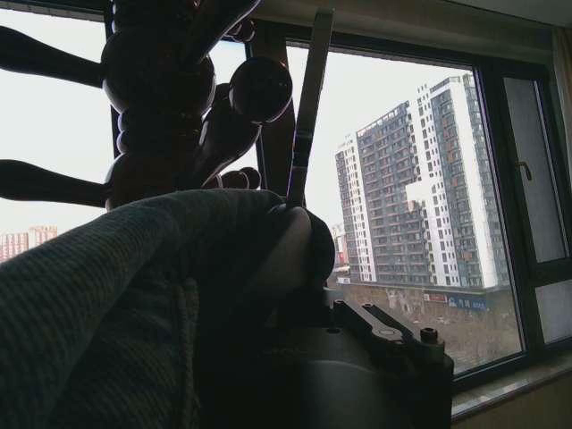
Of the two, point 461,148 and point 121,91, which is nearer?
point 121,91

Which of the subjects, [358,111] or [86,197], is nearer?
[86,197]

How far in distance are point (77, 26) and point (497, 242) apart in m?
2.119

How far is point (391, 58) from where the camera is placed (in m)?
1.704

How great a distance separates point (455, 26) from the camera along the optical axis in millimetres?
1643

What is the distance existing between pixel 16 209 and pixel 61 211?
0.413ft

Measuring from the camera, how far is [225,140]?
185 millimetres

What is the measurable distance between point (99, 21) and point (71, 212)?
73.0cm

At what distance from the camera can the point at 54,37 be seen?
1227 mm

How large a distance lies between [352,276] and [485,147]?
105.4 centimetres

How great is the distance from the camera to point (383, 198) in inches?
63.58

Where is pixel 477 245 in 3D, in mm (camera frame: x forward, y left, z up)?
(1759, -999, -144)

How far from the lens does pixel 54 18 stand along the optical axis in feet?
4.081

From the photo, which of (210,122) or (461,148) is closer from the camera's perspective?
(210,122)

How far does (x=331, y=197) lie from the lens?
152.6 cm

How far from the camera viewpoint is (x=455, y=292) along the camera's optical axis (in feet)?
5.542

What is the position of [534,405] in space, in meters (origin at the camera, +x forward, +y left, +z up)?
(1.493, -1.094, -0.816)

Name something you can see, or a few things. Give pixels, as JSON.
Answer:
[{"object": "cloth", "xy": [108, 313]}]
